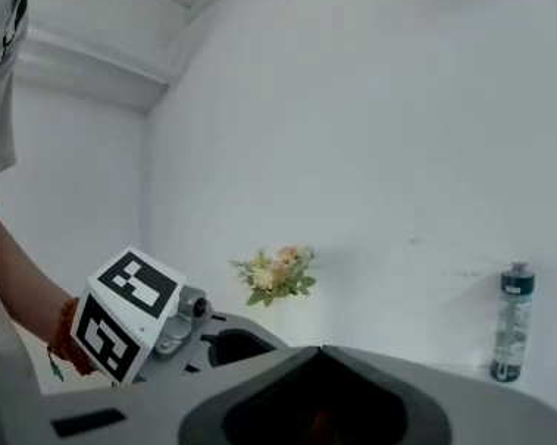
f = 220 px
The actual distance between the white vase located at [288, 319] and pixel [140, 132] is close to 159.0 centimetres.
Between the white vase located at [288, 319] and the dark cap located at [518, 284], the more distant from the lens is the white vase.
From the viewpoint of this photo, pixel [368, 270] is 51.0 centimetres away.
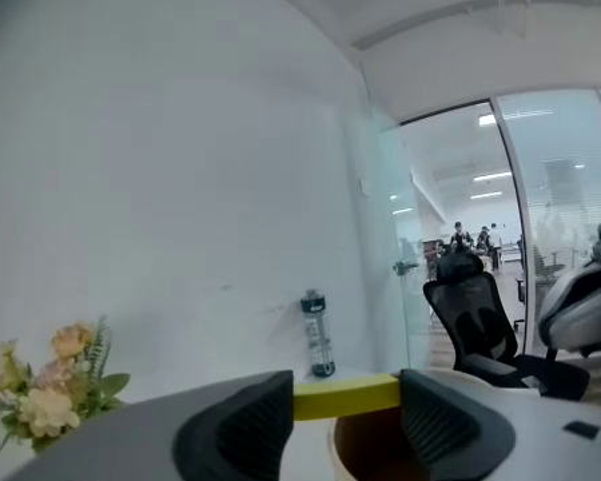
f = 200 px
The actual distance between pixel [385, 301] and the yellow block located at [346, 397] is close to 102.5 centimetres.
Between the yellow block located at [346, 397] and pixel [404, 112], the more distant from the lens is pixel [404, 112].
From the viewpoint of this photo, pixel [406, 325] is 114.1 centimetres away.
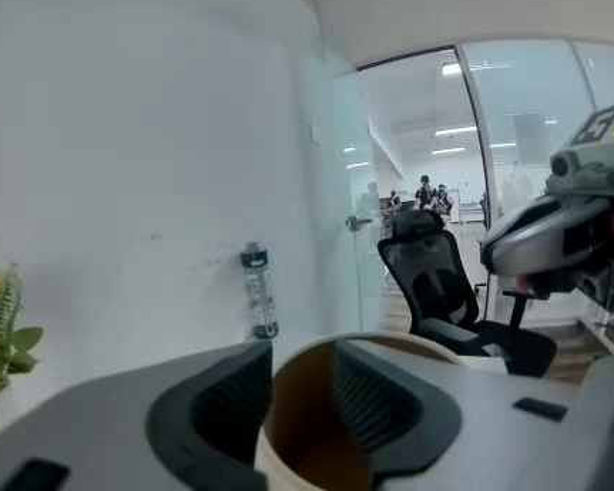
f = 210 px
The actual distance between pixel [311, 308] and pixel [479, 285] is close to 237.7 centimetres.
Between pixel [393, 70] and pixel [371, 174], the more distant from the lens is pixel [393, 70].
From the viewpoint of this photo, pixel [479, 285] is 212.8 centimetres away.
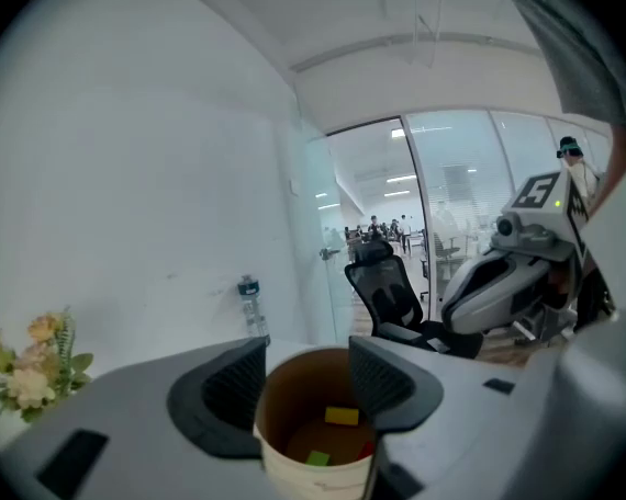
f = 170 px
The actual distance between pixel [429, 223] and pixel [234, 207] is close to 176.2 centimetres.
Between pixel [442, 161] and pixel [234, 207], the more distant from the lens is pixel [442, 161].
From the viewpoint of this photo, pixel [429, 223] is 150.3 centimetres away.
